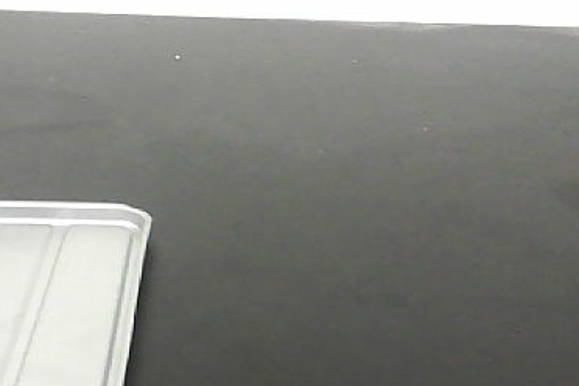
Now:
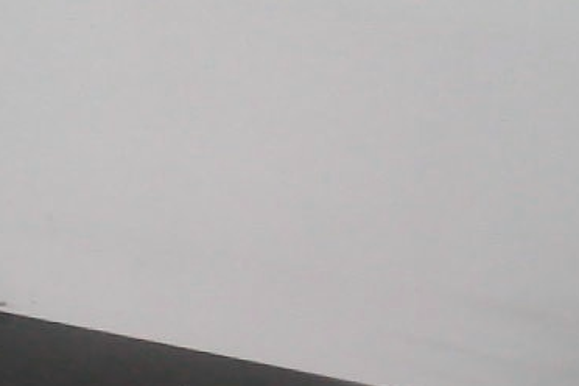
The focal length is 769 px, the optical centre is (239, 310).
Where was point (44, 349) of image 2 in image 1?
[16, 39]
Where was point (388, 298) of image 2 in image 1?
out of view
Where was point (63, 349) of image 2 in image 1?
[36, 36]
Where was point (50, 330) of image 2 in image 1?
[19, 20]
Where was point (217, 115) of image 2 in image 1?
out of view
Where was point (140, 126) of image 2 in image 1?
out of view
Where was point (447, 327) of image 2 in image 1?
out of view
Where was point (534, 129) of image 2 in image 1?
out of view
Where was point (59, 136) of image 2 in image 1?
out of view
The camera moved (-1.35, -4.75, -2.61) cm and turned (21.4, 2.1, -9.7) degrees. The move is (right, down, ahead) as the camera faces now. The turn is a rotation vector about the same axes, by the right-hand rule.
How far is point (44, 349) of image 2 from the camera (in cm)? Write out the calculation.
Same point in image 1: (16, 39)
Lens distortion: small
Corrected for the turn = (16, 39) rotated by (-21.4, -2.1, 9.7) degrees = (23, 301)
Parallax in y = 301 − 349 = -48 px
Pixels from centre = 301 − 310 = -9 px
Depth = (focal length × move down − pixels from centre × move ahead) / parallax = (769 × (-4.75) − (-9) × (-2.61)) / (-48) = (-3652.75 − 23.49) / (-48) = -3676.24 / (-48) = 76.6 cm
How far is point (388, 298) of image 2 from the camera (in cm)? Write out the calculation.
Same point in image 1: out of view, so can't triangulate
Estimated depth ≈ 86.1 cm
